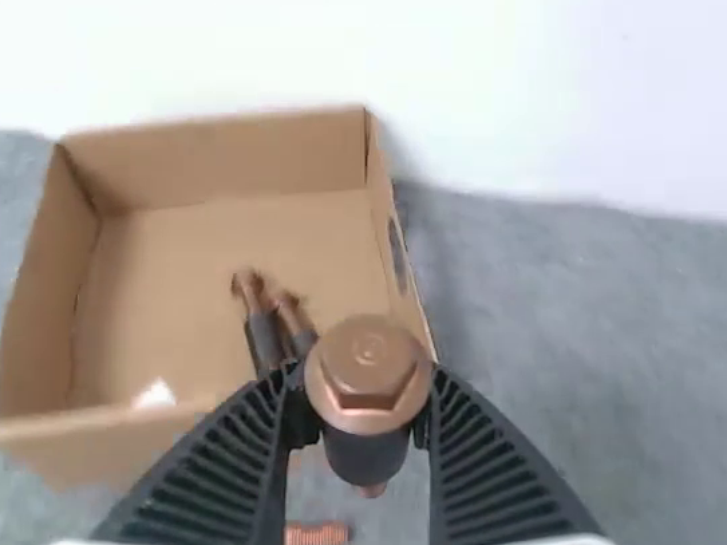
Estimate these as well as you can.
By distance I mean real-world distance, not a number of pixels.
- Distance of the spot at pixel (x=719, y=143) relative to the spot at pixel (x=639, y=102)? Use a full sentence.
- Between the spot at pixel (x=639, y=102) and the spot at pixel (x=719, y=143), the distance is 0.064 m.
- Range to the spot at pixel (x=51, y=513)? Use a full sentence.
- The spot at pixel (x=51, y=513) sits 0.304 m from the camera.
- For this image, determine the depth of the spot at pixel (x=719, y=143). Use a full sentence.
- The spot at pixel (x=719, y=143) has a depth from the camera of 0.375 m.
